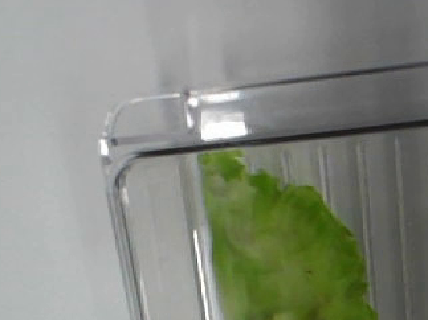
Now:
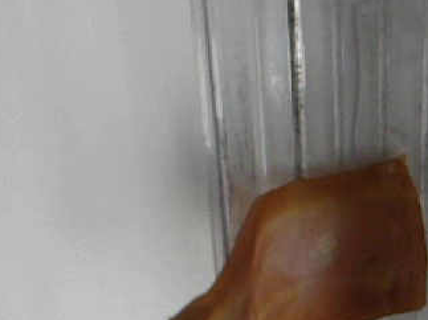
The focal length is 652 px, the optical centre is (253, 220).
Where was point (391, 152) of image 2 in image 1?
out of view
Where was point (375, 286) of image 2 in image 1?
out of view
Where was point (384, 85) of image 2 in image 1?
out of view
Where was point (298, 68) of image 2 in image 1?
out of view
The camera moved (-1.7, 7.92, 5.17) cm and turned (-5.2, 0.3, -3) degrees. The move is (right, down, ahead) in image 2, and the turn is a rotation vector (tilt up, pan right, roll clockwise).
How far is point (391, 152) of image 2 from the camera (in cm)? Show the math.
In image 1: out of view, so can't triangulate
Estimated depth ≈ 17.0 cm
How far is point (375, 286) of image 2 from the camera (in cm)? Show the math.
In image 1: out of view, so can't triangulate
Estimated depth ≈ 17.4 cm
